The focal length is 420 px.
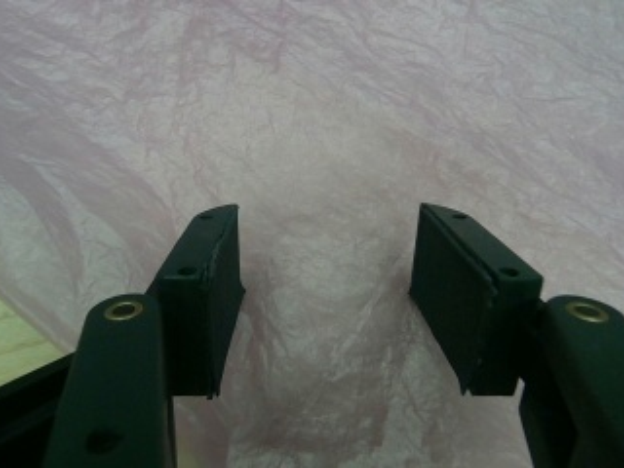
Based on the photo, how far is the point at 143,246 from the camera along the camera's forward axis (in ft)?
0.382

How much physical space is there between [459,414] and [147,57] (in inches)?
6.42

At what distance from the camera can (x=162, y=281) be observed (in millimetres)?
74

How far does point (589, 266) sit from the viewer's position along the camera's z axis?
5.86 inches

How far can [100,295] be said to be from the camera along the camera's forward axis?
10.6cm

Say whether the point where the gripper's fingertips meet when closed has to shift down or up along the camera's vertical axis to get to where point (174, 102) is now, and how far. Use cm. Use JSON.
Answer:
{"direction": "up", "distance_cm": 5.2}

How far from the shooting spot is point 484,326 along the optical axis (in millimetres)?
81

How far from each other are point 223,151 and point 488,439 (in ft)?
0.388

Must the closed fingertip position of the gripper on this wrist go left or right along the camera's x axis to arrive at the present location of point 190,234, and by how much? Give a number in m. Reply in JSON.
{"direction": "left", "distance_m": 0.032}

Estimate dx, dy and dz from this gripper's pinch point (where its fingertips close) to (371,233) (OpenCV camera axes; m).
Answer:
(0.014, -0.002, 0.027)

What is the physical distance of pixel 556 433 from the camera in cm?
6.8

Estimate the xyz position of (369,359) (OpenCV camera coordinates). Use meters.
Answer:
(0.015, 0.033, 0.111)

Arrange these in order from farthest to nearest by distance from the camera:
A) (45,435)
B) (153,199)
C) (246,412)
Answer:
(153,199)
(246,412)
(45,435)

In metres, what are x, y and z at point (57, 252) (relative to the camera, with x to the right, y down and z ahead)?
(-0.077, 0.006, 0.123)

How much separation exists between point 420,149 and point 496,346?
101 millimetres

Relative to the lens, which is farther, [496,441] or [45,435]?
[496,441]

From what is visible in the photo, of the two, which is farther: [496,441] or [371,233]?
[371,233]

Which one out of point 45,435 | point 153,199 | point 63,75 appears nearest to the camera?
point 45,435

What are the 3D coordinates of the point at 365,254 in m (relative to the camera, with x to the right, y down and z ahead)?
(0.016, 0.006, 0.132)

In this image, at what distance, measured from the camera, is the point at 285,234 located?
0.130m

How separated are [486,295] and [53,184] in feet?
0.436

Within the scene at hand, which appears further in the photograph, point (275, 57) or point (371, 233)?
point (275, 57)

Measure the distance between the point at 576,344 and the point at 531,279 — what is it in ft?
0.049

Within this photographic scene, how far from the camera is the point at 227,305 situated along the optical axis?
0.091 meters

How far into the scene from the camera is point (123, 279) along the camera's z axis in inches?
4.33

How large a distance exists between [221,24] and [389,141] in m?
0.086

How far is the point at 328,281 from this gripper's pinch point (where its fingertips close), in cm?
1.5
